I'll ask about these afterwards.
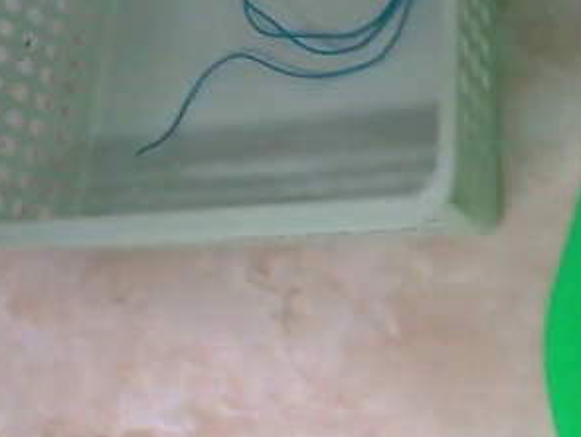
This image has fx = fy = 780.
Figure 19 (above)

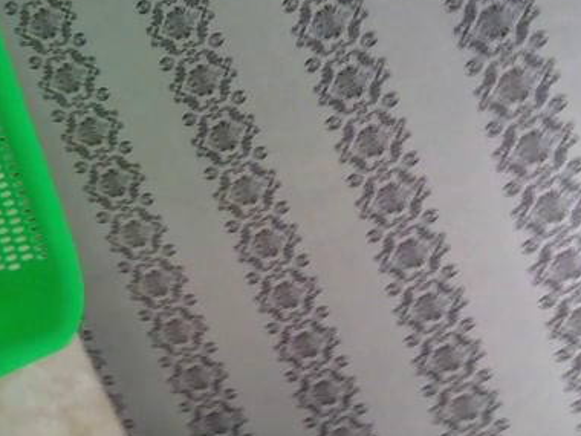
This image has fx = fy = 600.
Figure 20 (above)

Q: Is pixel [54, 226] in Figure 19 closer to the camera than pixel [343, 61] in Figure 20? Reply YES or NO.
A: YES
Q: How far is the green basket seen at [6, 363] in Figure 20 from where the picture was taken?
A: 13 inches
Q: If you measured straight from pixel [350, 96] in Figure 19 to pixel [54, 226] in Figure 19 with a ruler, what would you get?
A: 6 inches
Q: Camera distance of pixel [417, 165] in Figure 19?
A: 13 inches
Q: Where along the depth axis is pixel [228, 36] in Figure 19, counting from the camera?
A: 16 inches
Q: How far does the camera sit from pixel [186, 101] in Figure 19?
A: 16 inches
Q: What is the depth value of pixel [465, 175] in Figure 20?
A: 24 inches
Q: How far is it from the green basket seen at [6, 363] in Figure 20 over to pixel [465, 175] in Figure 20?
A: 18 inches
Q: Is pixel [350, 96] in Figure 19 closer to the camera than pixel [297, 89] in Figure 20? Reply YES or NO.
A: YES
